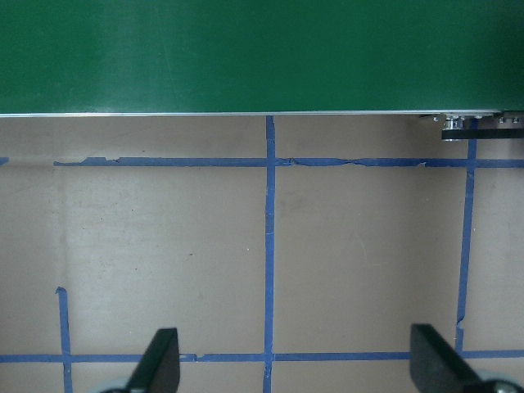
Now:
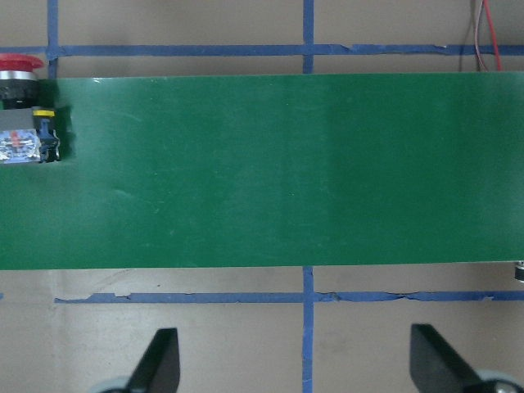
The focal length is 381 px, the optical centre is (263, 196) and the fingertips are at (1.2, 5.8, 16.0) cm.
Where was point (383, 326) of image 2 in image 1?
[333, 187]
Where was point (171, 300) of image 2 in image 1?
[154, 164]
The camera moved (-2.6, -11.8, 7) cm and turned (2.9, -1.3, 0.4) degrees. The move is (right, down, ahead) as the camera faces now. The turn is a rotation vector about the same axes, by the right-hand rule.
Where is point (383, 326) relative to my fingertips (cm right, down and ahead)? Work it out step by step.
In image 1: (333, 187)
Lens distortion: small
Corrected for the turn = (333, 187) rotated by (-2.9, 1.3, -0.4) degrees = (342, 206)
Shift in y = 206 - 326 = -120 px
Pixels from centre = 206 - 196 = 10 px
Depth = (focal length * move down - pixels from centre * move ahead) / shift = (381 * (-11.8) - 10 * 7) / (-120) = (-4495.8 - 70) / (-120) = -4565.8 / (-120) = 38.0 cm
Right of the camera = (x - centre x) * depth / focal length = (383 - 263) * 38.0 / 381 = 12.0 cm
Down from the camera = (y - centre y) * depth / focal length = (326 - 196) * 38.0 / 381 = 13.0 cm
From the fingertips = (right, down, depth) - fingertips = (12.0, 13.0, 38.0) - (1.2, 5.8, 16.0) = (10.8, 7.2, 22.0) cm
Would the fingertips close on that exact spot? no
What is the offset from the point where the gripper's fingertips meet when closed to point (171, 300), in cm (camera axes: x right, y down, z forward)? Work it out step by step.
In image 1: (154, 164)
Lens distortion: small
Corrected for the turn = (154, 164) rotated by (-2.9, 1.3, -0.4) degrees = (163, 184)
Shift in y = 184 - 300 = -116 px
Pixels from centre = 184 - 196 = -12 px
Depth = (focal length * move down - pixels from centre * move ahead) / shift = (381 * (-11.8) - (-12) * 7) / (-116) = (-4495.8 - (-84)) / (-116) = -4411.8 / (-116) = 38.0 cm
Right of the camera = (x - centre x) * depth / focal length = (171 - 263) * 38.0 / 381 = -9.2 cm
Down from the camera = (y - centre y) * depth / focal length = (300 - 196) * 38.0 / 381 = 10.4 cm
From the fingertips = (right, down, depth) - fingertips = (-9.2, 10.4, 38.0) - (1.2, 5.8, 16.0) = (-10.4, 4.6, 22.0) cm
Would the fingertips close on that exact spot? no
